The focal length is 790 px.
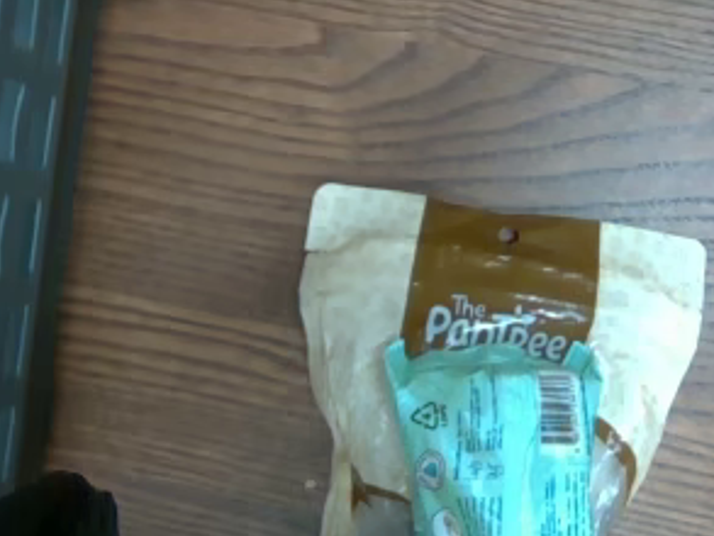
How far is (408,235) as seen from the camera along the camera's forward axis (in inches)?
11.76

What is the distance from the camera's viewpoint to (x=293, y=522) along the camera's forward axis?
1.073 feet

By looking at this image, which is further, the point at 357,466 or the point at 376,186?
the point at 376,186

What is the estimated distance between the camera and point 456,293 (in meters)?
0.288

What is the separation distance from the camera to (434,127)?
1.027 feet

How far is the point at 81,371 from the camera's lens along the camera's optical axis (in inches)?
13.41

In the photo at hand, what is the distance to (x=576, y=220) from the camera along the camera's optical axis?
11.88 inches

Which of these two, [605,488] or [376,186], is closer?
[605,488]

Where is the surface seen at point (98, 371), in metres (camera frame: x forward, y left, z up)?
(0.339, 0.102, -0.041)

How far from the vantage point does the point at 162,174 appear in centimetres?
33.3

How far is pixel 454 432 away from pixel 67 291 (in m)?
0.174

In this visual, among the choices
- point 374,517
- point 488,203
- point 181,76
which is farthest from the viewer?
point 181,76

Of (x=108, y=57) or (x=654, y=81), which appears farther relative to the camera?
(x=108, y=57)

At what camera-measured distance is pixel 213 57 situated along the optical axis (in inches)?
12.94

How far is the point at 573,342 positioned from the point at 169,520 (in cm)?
17.8

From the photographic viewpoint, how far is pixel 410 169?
0.315 metres

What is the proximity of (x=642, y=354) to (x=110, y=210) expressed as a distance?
0.218 m

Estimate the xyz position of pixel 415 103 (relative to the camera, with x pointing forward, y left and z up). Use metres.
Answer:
(0.314, -0.024, 0.066)

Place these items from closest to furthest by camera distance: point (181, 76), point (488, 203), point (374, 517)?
point (374, 517)
point (488, 203)
point (181, 76)

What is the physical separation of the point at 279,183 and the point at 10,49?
0.349ft

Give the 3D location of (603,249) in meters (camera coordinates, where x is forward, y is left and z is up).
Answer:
(0.292, -0.094, 0.007)

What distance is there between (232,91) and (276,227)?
5.8cm

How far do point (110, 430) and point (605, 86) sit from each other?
24.1cm
